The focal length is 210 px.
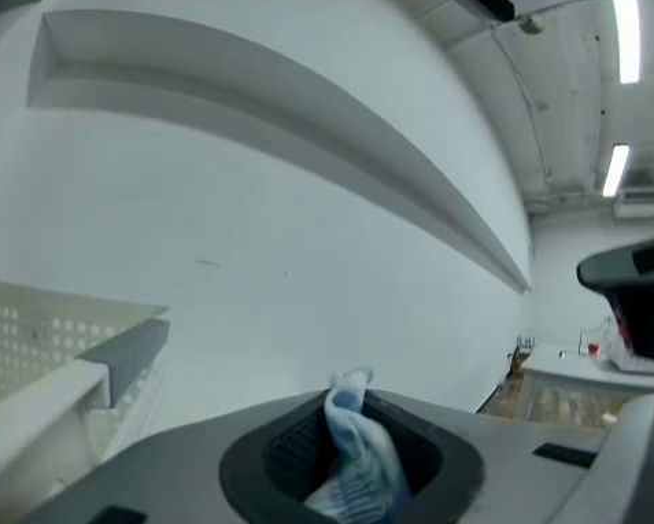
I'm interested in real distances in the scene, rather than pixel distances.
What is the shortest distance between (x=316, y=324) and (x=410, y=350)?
0.455 metres

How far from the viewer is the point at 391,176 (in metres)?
0.740

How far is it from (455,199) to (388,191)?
343 millimetres

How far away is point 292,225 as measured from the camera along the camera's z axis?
51.4 centimetres

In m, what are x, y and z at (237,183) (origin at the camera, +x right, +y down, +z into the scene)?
(-0.201, -0.181, 0.448)

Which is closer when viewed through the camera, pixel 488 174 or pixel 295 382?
pixel 295 382

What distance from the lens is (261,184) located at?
1.572ft

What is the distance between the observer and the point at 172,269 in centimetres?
35.7

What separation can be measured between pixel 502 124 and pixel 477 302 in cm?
216.4

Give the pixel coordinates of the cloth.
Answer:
(359,478)

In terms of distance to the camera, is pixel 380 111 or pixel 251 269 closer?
pixel 251 269

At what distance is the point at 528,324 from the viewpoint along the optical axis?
2788mm

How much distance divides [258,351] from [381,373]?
0.438 metres

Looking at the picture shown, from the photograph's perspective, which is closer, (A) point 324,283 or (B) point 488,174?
(A) point 324,283

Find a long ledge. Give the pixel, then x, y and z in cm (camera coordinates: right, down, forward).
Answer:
(311, 121), at (-4.6, -39.4, 53.4)

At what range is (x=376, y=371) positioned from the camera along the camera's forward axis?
61.7 cm

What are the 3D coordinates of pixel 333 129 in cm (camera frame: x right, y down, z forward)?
(1.5, -38.5, 55.9)

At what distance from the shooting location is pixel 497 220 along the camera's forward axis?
1.127 meters

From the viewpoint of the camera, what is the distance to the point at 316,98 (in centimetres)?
45.3
